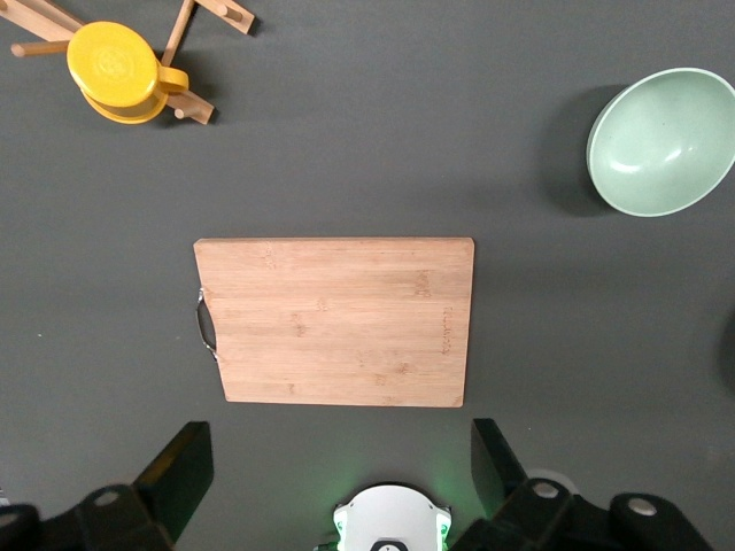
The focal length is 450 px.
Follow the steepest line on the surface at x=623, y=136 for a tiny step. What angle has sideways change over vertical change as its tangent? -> approx. 86 deg
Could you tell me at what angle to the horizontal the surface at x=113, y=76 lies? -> approx. 26 deg
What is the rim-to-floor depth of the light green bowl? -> approx. 0.038m
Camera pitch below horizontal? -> approx. 66 deg
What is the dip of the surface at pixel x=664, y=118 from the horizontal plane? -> approx. 17 deg
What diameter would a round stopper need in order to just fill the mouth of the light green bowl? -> approx. 0.128m
